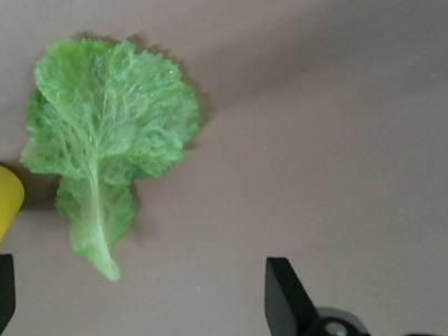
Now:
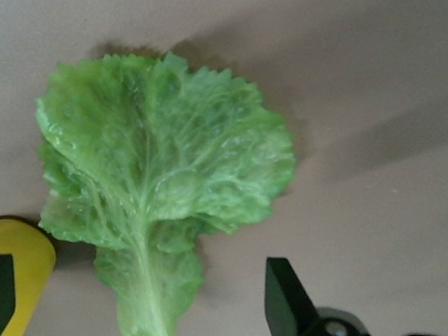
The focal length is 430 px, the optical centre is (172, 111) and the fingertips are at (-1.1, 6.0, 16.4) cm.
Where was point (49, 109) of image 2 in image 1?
[43, 69]
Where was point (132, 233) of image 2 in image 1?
[88, 166]
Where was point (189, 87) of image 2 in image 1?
[135, 62]
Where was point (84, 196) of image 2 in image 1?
[54, 143]
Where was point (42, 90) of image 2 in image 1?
[37, 58]
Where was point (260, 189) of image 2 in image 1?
[177, 136]
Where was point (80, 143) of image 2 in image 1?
[61, 93]
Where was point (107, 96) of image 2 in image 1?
[80, 67]
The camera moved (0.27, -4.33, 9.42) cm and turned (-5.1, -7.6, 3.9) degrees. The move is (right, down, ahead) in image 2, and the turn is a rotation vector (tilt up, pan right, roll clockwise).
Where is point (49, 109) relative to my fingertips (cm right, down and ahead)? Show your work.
Match in image 1: (43, 69)
Lens distortion: small
Corrected for the turn = (43, 69) rotated by (5.1, 7.6, -3.9) degrees = (98, 39)
Shift in y = 39 - 109 = -70 px
Pixels from centre = 39 - 111 = -72 px
Depth = (focal length * move down - pixels from centre * move ahead) / shift = (430 * (-4.33) - (-72) * 9.42) / (-70) = (-1861.9 - (-678.24)) / (-70) = -1183.66 / (-70) = 16.9 cm
Right of the camera = (x - centre x) * depth / focal length = (49 - 172) * 16.9 / 430 = -4.8 cm
Down from the camera = (y - centre y) * depth / focal length = (109 - 111) * 16.9 / 430 = -0.1 cm
Offset = (right, down, depth) - fingertips = (-4.8, -0.1, 16.9) - (-1.1, 6.0, 16.4) = (-3.7, -6.1, 0.5) cm
If I closed now, would that point be between the fingertips? no
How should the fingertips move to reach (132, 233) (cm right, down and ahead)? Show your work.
Match in image 1: (88, 166)
Lens distortion: small
Corrected for the turn = (88, 166) rotated by (5.1, 7.6, -3.9) degrees = (149, 130)
Shift in y = 130 - 233 = -103 px
Pixels from centre = 130 - 111 = 19 px
Depth = (focal length * move down - pixels from centre * move ahead) / shift = (430 * (-4.33) - 19 * 9.42) / (-103) = (-1861.9 - 178.98) / (-103) = -2040.88 / (-103) = 19.8 cm
Right of the camera = (x - centre x) * depth / focal length = (132 - 172) * 19.8 / 430 = -1.8 cm
Down from the camera = (y - centre y) * depth / focal length = (233 - 111) * 19.8 / 430 = 5.6 cm
Offset = (right, down, depth) - fingertips = (-1.8, 5.6, 19.8) - (-1.1, 6.0, 16.4) = (-0.7, -0.4, 3.4) cm
If I closed now, would that point be between the fingertips? no
